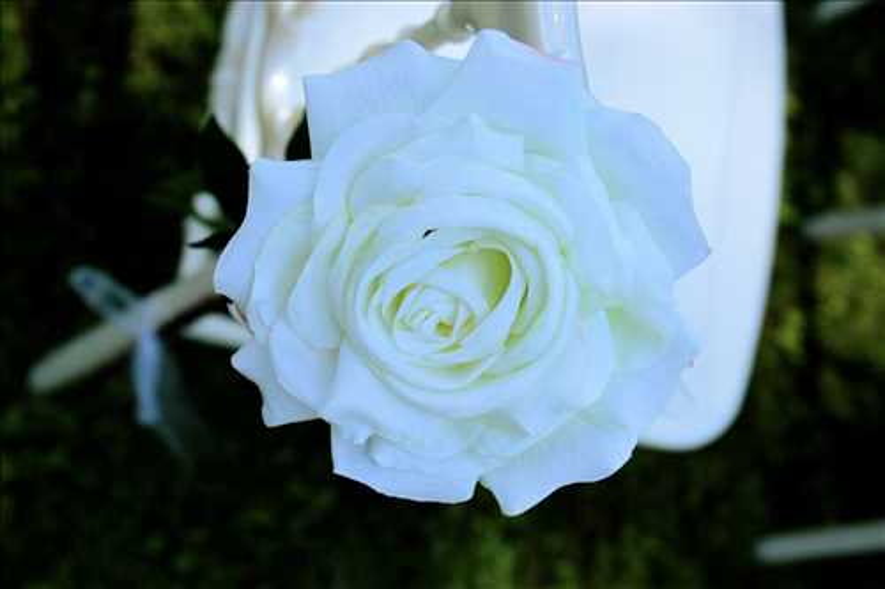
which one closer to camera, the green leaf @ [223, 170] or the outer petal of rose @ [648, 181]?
the outer petal of rose

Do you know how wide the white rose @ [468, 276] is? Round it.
0.10 metres

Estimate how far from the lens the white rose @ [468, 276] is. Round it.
0.31 metres

